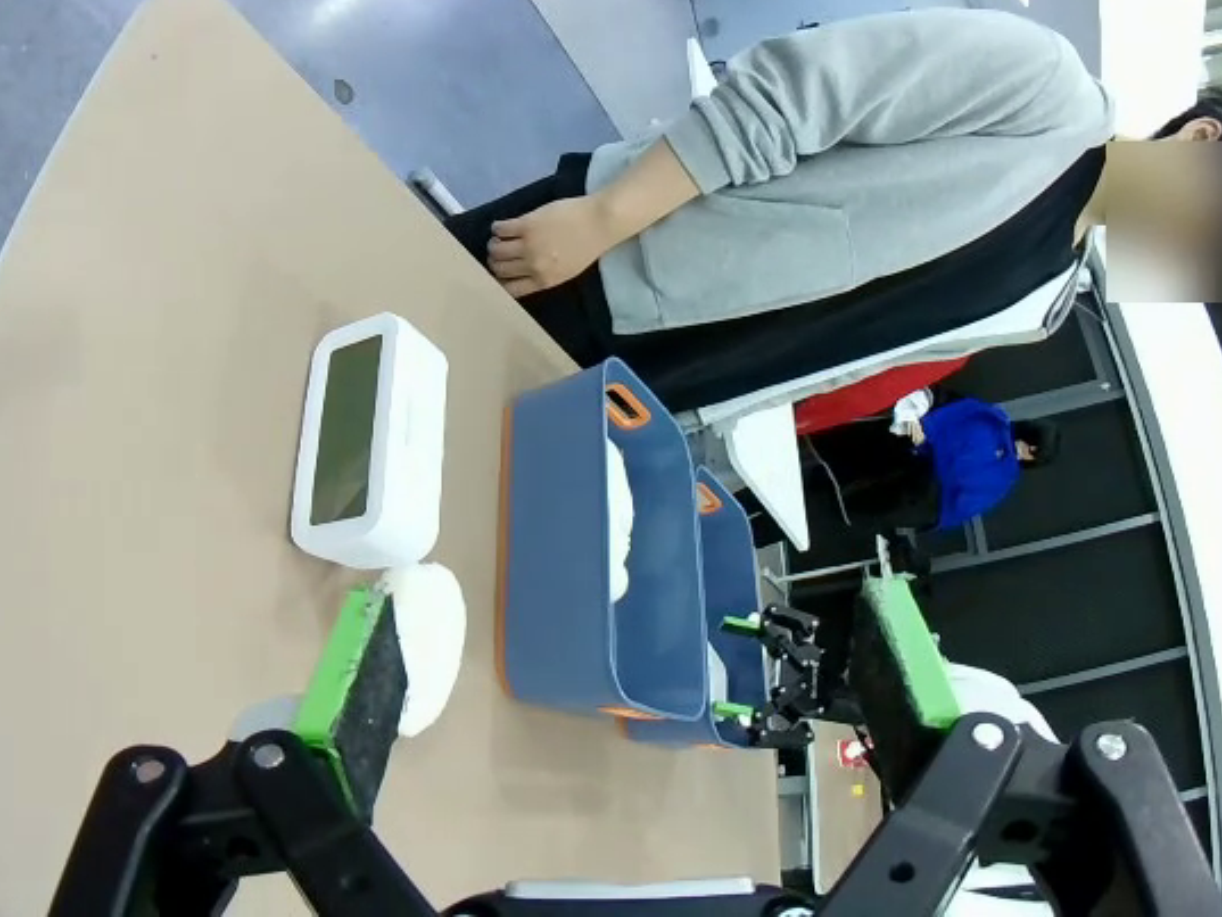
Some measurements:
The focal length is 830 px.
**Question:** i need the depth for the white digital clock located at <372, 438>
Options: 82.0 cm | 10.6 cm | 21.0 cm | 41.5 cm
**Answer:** 41.5 cm

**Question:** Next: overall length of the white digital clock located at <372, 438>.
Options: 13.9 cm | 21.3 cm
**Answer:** 13.9 cm

